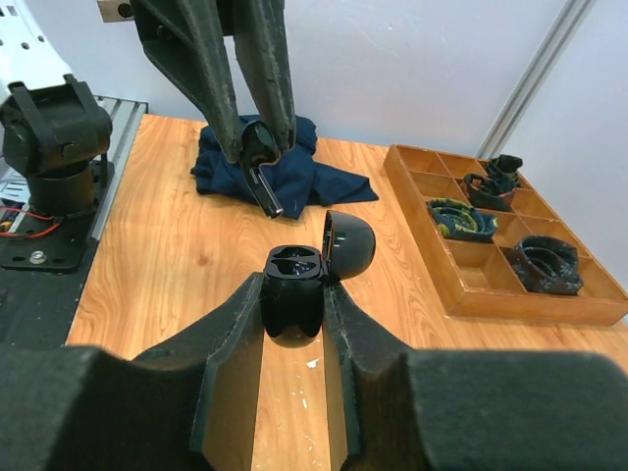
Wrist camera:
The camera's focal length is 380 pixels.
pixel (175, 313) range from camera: 38.6 centimetres.
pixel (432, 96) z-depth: 76.5 centimetres.
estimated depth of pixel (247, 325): 9.8 centimetres.
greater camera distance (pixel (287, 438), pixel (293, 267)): Pixel (287, 438).
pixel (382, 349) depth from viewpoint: 7.9 centimetres.
